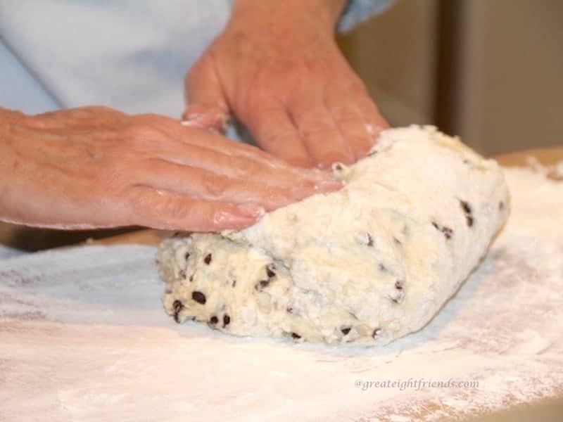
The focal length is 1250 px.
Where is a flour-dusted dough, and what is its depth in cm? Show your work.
Pixel: (350, 250)
Endpoints: (167, 311), (504, 190)
Size in pixels = √((504 − 167)² + (311 − 190)²) = 358 px
Real size ≈ 17.0 cm
Distance from the camera = focal length × real size / size in pixels = 1250 × 17.0 / 358 = 59.4 cm
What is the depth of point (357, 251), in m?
0.58
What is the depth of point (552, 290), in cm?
62.5
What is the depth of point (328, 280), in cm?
57.1
